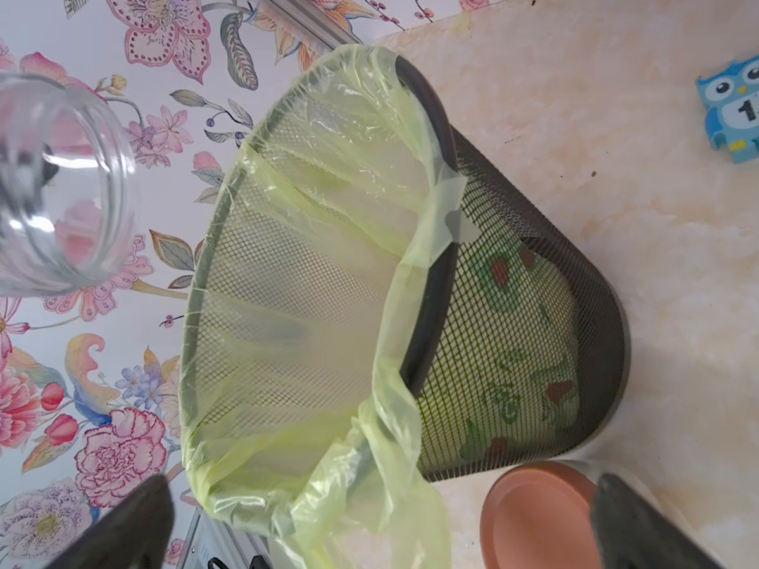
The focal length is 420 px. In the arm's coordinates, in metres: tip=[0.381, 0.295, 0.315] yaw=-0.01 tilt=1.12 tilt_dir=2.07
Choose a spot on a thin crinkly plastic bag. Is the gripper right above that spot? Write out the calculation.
Thin crinkly plastic bag: at (399, 514)
Where the gripper would land: (695, 493)
Error right in the image ≈ -0.027 m
Error up in the image ≈ -0.004 m
Image right, in the arm's axes = (cos(yaw), sin(yaw)) = (cos(-0.01), sin(-0.01)) = (1.000, -0.010)
Image up, in the arm's axes = (-sin(yaw), cos(yaw)) = (0.010, 1.000)
Move = error right × image right + error up × image up = -0.027 × (1.000, -0.010) + (-0.004) × (0.010, 1.000) = (-0.027, -0.004) m
Goal = tip + move = (0.381, 0.295) + (-0.027, -0.004) = (0.354, 0.291) m
Length of the move = √((-0.027)² + (-0.004)²) = 0.027 m
Lined up (within 0.02 m)? 0.027 ≥ 0.02, so no
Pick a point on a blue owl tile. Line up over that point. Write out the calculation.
Blue owl tile: at (751, 104)
Where the gripper would land: (695, 493)
Error right in the image ≈ 0.100 m
Error up in the image ≈ 0.233 m
Image right, in the arm's axes = (cos(yaw), sin(yaw)) = (cos(-0.01), sin(-0.01)) = (1.000, -0.010)
Image up, in the arm's axes = (-sin(yaw), cos(yaw)) = (0.010, 1.000)
Move = error right × image right + error up × image up = 0.100 × (1.000, -0.010) + 0.233 × (0.010, 1.000) = (0.102, 0.232) m
Goal = tip + move = (0.381, 0.295) + (0.102, 0.232) = (0.483, 0.527) m
Length of the move = √(0.102² + 0.232²) = 0.253 m
Lined up to begin with (within 0.02 m)? 0.253 ≥ 0.02, so no
